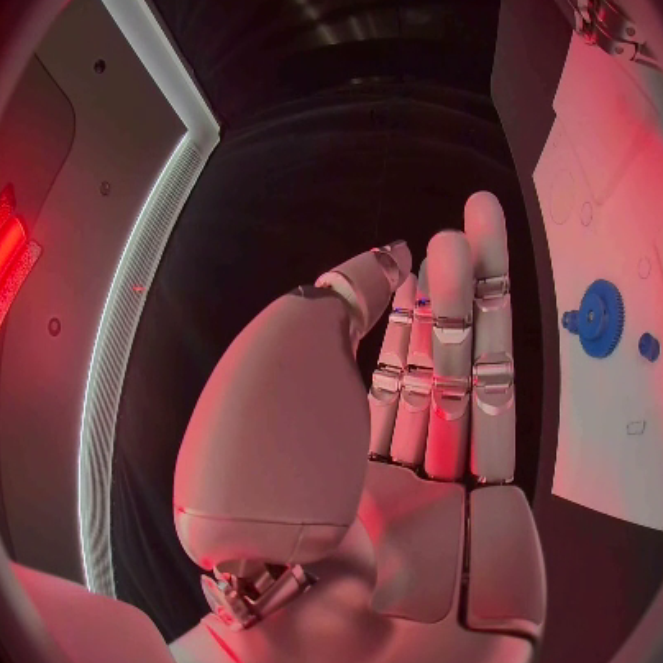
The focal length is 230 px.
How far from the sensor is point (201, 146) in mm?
1328

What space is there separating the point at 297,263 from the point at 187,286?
622 millimetres

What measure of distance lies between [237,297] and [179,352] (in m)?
0.35

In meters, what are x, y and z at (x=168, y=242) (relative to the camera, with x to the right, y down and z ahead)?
(-1.077, -0.464, 1.194)

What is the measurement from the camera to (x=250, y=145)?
1102 mm

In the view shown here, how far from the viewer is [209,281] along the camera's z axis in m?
0.86

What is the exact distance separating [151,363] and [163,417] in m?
0.27

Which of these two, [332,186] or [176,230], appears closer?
[332,186]

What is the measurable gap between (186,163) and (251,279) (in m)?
1.26

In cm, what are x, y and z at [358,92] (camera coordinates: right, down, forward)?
(11.9, -95.6, 85.8)

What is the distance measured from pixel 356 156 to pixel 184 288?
0.90m

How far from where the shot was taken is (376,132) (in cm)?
72.1

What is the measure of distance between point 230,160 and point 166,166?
1.750 ft

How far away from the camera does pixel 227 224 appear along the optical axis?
36.39 inches

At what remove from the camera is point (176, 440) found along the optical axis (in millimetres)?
706

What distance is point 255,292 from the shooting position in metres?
0.73

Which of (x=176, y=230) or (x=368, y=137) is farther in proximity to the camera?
(x=176, y=230)

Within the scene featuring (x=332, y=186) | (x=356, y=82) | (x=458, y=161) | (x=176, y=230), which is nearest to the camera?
(x=458, y=161)

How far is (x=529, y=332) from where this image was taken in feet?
1.37

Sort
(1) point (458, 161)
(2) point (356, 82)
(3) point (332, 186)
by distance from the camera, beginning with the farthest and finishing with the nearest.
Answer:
1. (2) point (356, 82)
2. (3) point (332, 186)
3. (1) point (458, 161)

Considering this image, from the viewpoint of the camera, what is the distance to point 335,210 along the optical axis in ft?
2.24

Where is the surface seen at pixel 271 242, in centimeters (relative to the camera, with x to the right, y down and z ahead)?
(-21.8, -25.7, 76.2)
